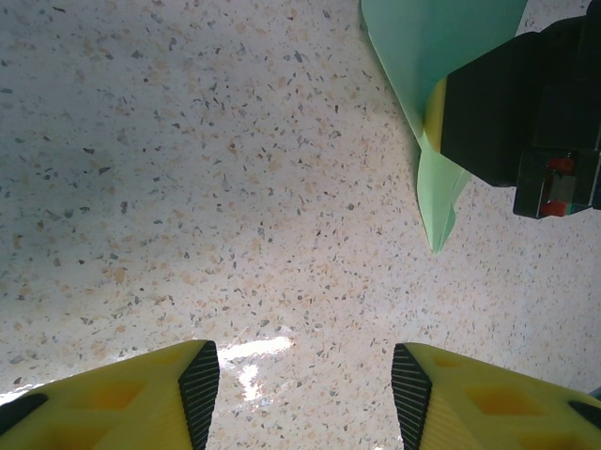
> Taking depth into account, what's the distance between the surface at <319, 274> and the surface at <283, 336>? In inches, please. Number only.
1.3
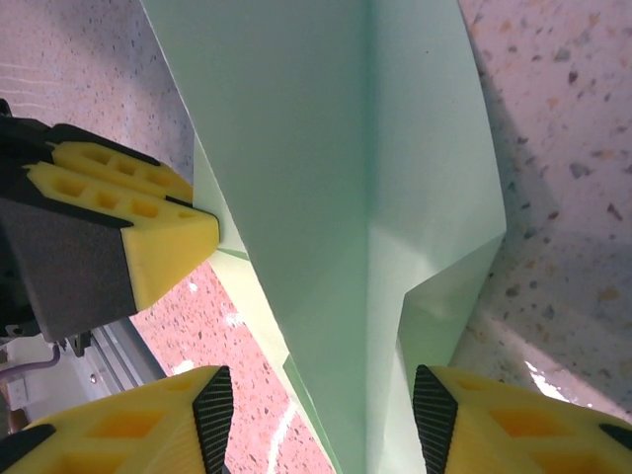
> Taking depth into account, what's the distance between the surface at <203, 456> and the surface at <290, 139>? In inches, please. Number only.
3.0
